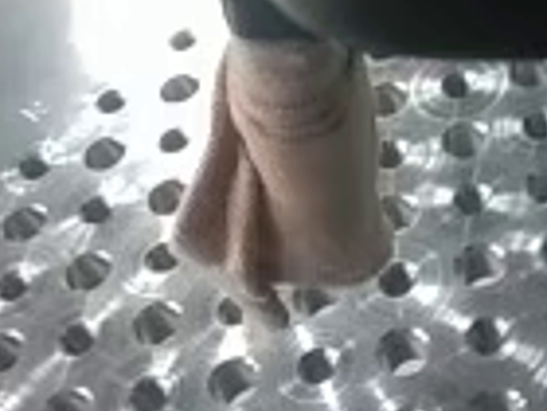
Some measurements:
Work out how far point (87, 256) is from the camera's viewpoint.
a) 155 mm b) 225 mm c) 107 mm d) 74 mm
b

If I'm looking through this camera, how far away is point (103, 213)?
a) 148 mm b) 558 mm c) 231 mm d) 359 mm
c

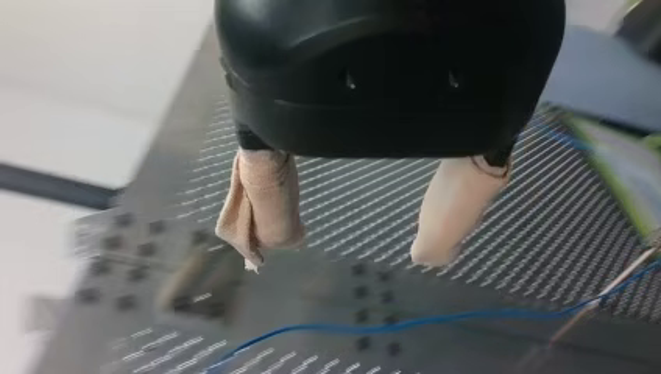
Work out how far point (21, 39) is from the camera's viewpoint.
a) 1190 mm b) 582 mm
a

If I'm looking through this camera, how far away is point (544, 208)?
a) 764 mm b) 1077 mm
a

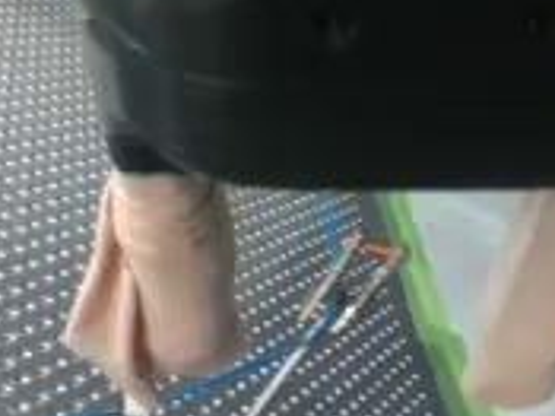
Work out how far point (293, 258) is from the camera's viewpoint.
a) 446 mm b) 773 mm
b

If I'm looking through this camera, how far away is point (42, 325)?
a) 360 mm b) 227 mm c) 906 mm d) 572 mm
d

